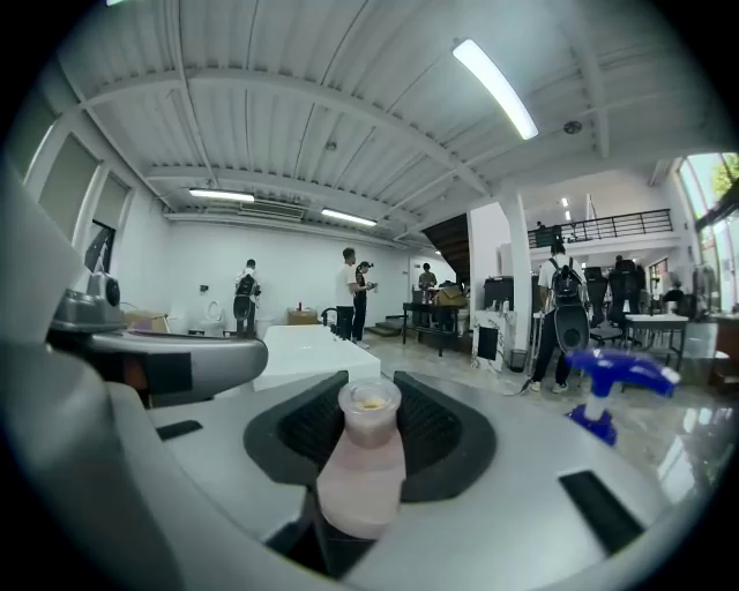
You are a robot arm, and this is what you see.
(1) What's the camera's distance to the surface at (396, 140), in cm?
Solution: about 185.6 cm
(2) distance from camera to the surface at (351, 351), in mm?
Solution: about 1324 mm
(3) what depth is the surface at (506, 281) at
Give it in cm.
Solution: about 249.1 cm
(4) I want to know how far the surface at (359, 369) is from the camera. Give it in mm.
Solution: about 1078 mm
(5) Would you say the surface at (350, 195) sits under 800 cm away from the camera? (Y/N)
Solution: Y
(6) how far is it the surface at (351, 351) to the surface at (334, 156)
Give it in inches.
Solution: about 104.2 in
